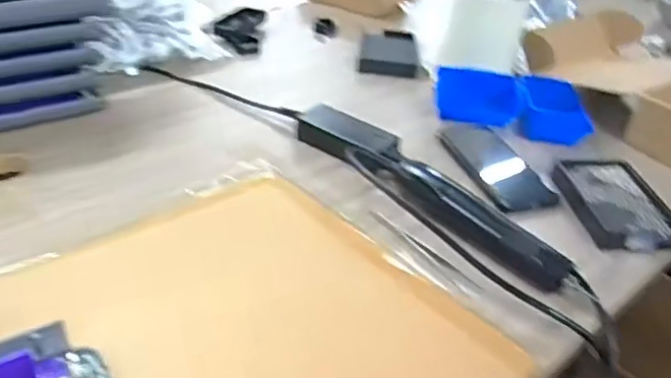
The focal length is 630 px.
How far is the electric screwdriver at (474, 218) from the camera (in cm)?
60.3
